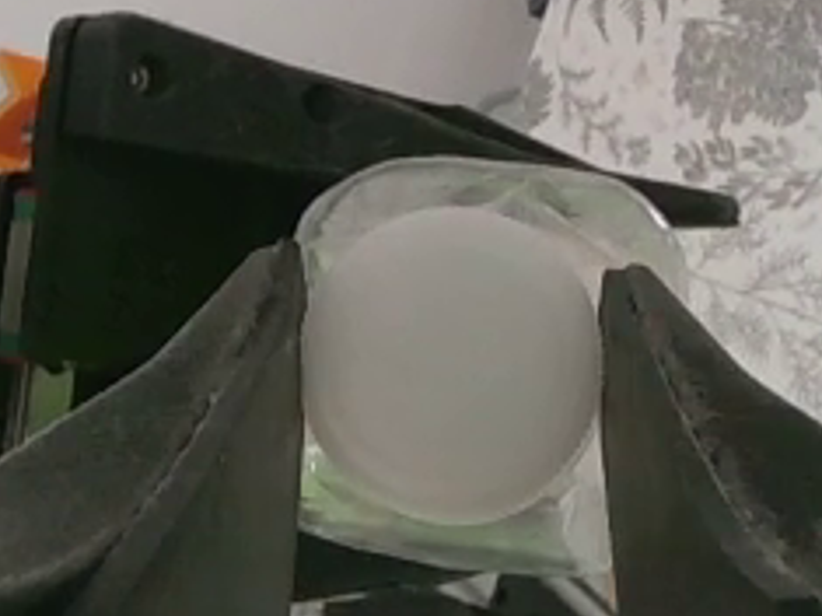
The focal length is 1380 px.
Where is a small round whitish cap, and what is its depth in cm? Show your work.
Pixel: (449, 358)
Edge pixels: (451, 208), (451, 523)
Size in the image = 523 - 208 = 315 px
Actual size: about 3.2 cm
Distance = focal length * actual size / size in the image = 1380 * 3.2 / 315 = 14.0 cm
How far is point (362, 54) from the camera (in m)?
0.863
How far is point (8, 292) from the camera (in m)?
0.236
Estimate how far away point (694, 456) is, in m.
0.090
